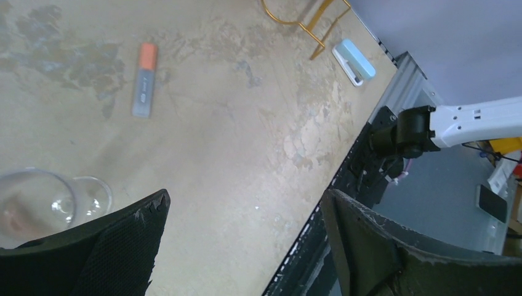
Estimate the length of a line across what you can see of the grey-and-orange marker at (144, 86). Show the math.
Real size ≈ 11.5 cm
Edges: (140, 117), (150, 43)
Size in pixels = sqrt((150 - 140)^2 + (117 - 43)^2) = 75 px
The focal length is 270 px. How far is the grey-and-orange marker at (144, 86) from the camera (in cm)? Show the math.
Depth = focal length * real size / size in pixels = 270 * 11.5 / 75 = 41.4 cm
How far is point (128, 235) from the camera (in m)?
0.103
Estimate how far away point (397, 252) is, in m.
0.078
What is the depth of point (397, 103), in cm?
66.7
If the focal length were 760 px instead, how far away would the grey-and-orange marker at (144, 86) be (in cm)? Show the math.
Depth = focal length * real size / size in pixels = 760 * 11.5 / 75 = 116.5 cm
